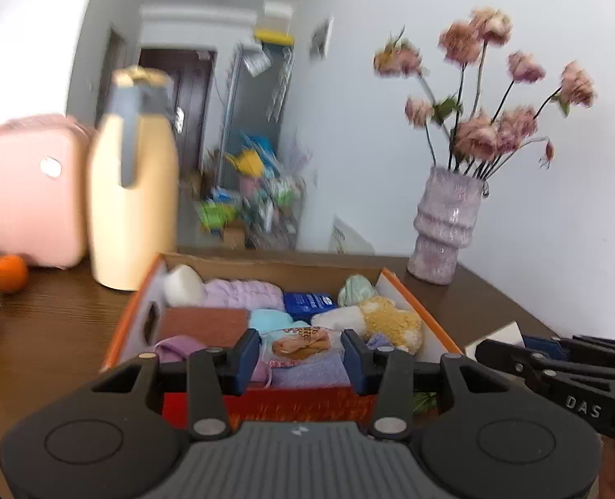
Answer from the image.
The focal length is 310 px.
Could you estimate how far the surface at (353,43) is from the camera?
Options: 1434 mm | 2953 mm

1434 mm

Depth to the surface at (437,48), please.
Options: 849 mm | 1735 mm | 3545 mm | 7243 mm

849 mm

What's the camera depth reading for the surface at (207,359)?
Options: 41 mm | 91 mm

91 mm

